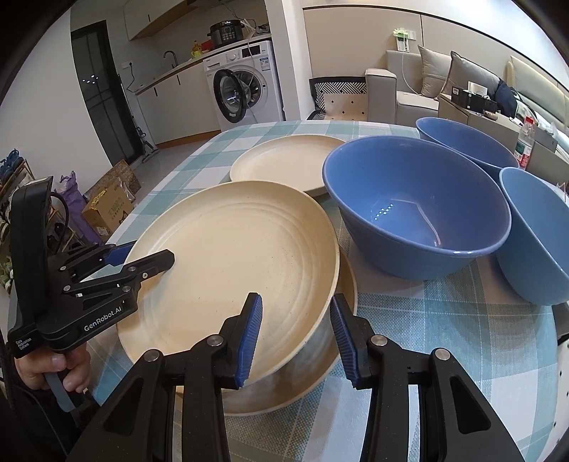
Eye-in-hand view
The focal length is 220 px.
How much is the distance from the cream plate at (231, 256) to pixel (179, 95)? (Unit: inches) -> approx. 92.1 in
Give the 3D distance separating pixel (209, 71) and pixel (188, 258). (Unit: inches) -> approx. 74.3 in
What distance separates the cream plate at (231, 256) from the camera? (Unit: inches) -> approx. 7.4 in
Say the depth of pixel (225, 73). (Unit: inches) -> approx. 45.3 in
Pixel (209, 71) or pixel (416, 382): which one is nearer the camera? -> pixel (416, 382)
How far does pixel (188, 258) lie from the point of view of this shot? (Unit: inches) -> approx. 7.5 in
Checking: how far is pixel (153, 216) from my camera right now? (Unit: inches) -> approx. 12.5 in
